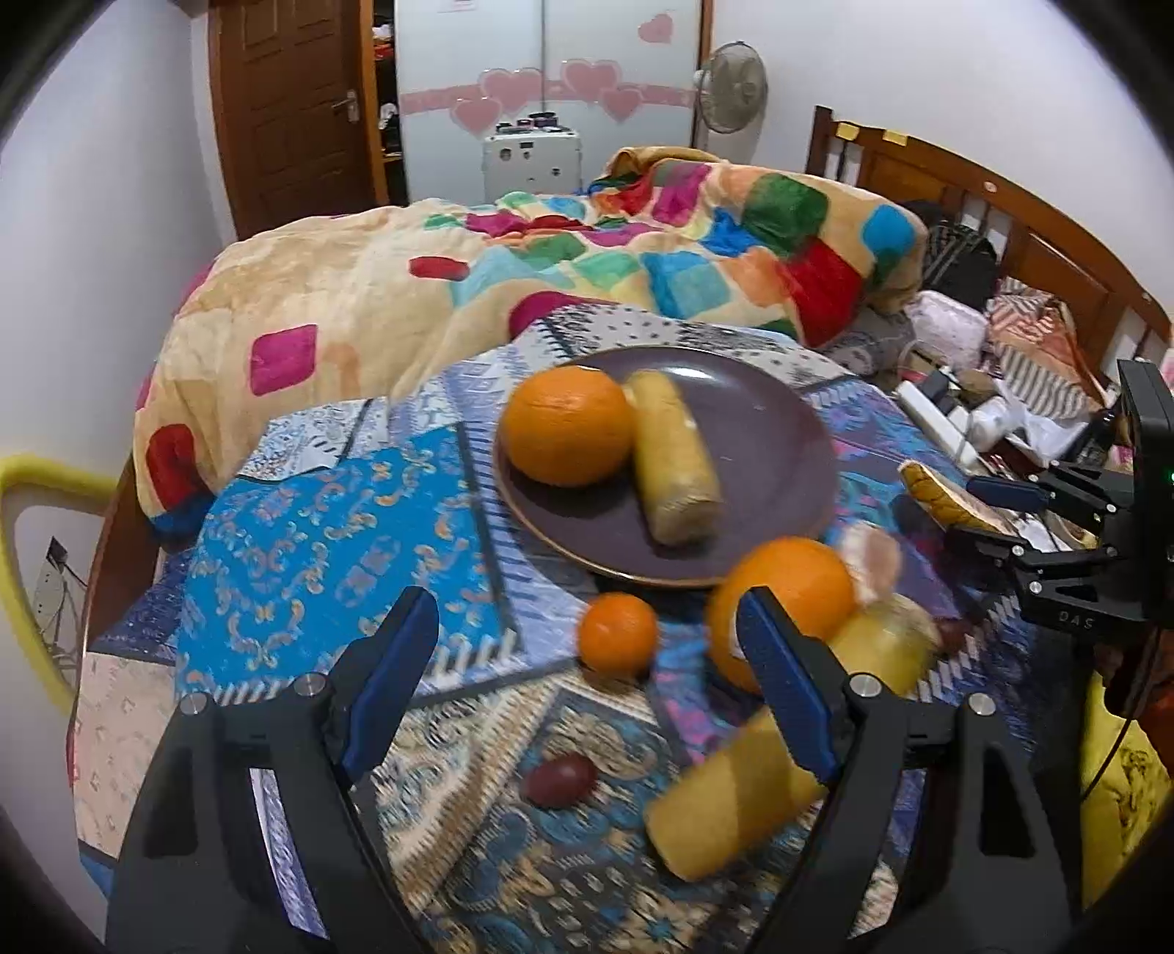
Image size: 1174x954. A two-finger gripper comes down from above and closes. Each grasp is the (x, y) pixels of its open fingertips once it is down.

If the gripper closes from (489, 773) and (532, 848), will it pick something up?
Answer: No

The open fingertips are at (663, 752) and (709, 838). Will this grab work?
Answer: No

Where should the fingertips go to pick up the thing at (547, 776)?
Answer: [[541, 735], [586, 831]]

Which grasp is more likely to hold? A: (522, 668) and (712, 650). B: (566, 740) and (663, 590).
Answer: A

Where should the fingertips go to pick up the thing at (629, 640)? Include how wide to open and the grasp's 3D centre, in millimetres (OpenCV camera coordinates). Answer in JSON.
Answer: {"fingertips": [[550, 638], [683, 652]], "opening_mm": 54, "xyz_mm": [12, 70, 173]}

